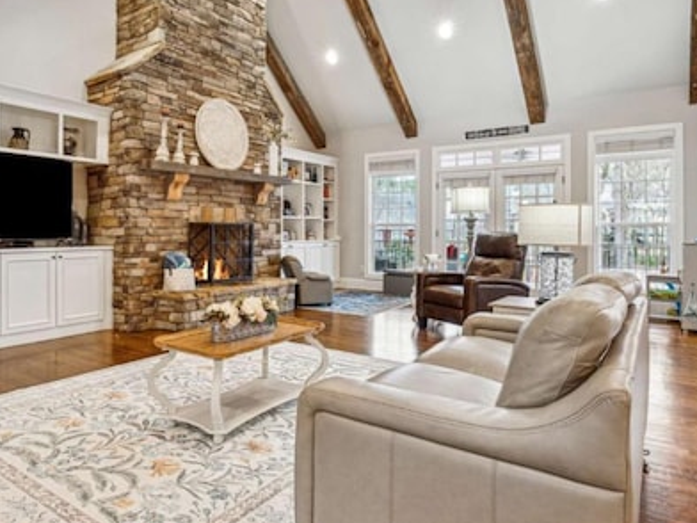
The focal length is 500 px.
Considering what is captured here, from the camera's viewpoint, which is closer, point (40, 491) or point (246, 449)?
point (40, 491)

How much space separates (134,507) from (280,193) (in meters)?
5.45

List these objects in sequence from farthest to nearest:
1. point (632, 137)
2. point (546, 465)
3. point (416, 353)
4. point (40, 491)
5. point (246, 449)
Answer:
1. point (632, 137)
2. point (416, 353)
3. point (246, 449)
4. point (40, 491)
5. point (546, 465)

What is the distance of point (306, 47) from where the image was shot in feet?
24.6

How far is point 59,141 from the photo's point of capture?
4.53 m

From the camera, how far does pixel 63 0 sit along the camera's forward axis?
15.5 ft

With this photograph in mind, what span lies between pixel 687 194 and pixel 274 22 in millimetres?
5977

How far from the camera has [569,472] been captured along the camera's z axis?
1.34 metres

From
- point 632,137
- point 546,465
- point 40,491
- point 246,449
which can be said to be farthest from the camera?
point 632,137

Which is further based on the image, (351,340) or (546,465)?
(351,340)

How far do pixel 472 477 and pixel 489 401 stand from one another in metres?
0.71

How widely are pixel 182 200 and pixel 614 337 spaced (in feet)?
15.4

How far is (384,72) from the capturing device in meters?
7.32

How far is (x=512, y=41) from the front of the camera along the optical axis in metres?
6.48

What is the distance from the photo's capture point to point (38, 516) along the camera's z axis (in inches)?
73.4

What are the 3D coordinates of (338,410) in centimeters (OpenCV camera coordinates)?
(-4, 46, 163)

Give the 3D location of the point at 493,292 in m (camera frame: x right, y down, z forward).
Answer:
(1.33, 0.27, 5.03)

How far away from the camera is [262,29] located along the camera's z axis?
20.9ft

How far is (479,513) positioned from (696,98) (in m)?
7.00

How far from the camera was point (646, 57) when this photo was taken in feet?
21.4

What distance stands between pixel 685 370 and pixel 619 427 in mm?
3760

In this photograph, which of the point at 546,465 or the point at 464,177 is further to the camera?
the point at 464,177

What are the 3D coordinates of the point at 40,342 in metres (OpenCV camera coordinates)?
(-2.86, 0.75, 4.40)
